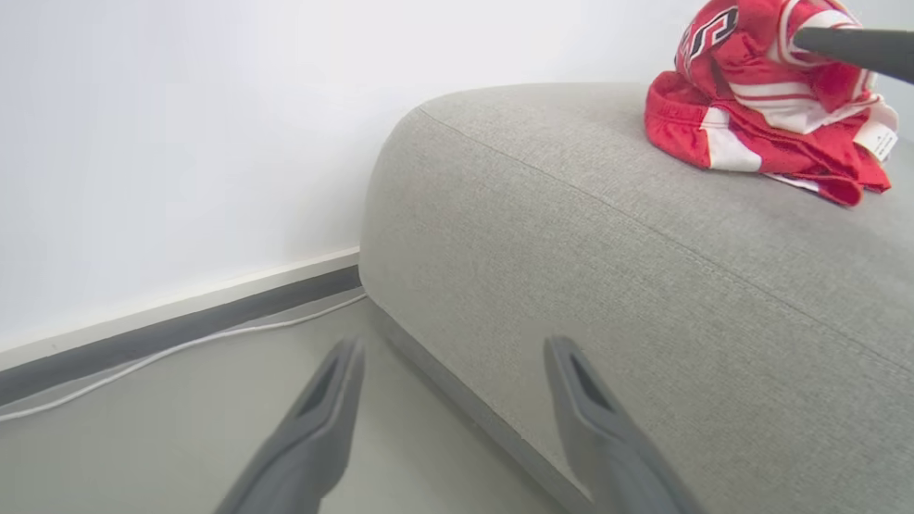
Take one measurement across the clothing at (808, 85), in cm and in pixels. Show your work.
Real size ≈ 15.7 cm
Endpoints: (677, 51), (888, 106)
Size in the image = sqrt((888 - 677)^2 + (106 - 51)^2) = 218 px
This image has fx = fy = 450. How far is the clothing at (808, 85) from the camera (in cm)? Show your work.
Depth = focal length * real size / size in the image = 450 * 15.7 / 218 = 32.4 cm
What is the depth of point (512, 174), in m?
0.366
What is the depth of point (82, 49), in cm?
35.6
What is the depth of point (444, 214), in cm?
40.9
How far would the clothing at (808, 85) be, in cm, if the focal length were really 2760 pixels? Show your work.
Depth = focal length * real size / size in the image = 2760 * 15.7 / 218 = 198.8 cm
